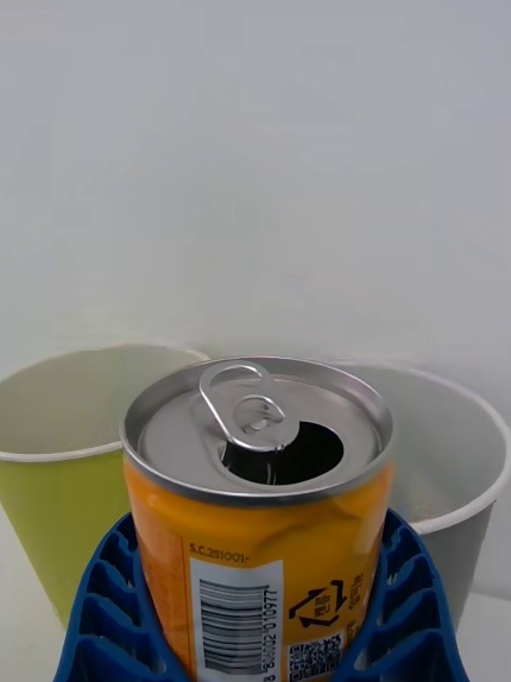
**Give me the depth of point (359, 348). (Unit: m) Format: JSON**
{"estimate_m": 0.401}

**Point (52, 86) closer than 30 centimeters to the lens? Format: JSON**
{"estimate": false}

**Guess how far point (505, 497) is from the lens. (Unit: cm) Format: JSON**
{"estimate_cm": 40.0}

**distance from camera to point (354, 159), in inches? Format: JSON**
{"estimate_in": 13.8}

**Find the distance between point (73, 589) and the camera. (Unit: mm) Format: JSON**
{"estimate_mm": 377}

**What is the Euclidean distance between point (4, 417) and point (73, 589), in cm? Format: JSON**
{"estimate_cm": 15.7}

